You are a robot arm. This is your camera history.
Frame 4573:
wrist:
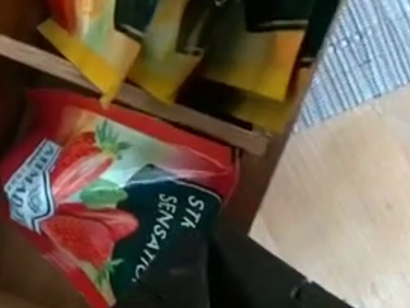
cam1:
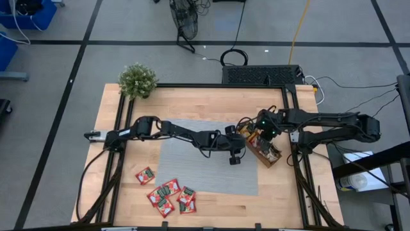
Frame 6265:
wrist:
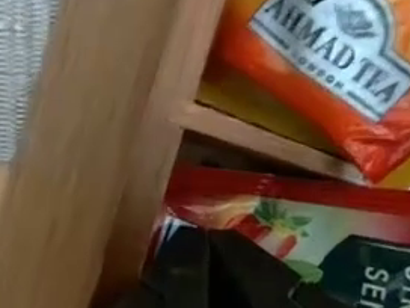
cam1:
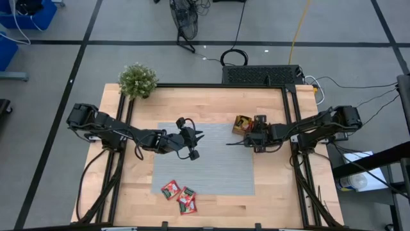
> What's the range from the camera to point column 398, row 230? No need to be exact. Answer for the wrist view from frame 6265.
Around 10 centimeters.
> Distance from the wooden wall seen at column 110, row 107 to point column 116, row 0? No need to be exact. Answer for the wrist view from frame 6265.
About 2 centimeters.
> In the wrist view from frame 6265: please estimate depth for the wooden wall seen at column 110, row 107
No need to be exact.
Approximately 8 centimeters.
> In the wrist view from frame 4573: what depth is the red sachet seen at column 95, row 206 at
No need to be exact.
It's about 11 centimeters away.
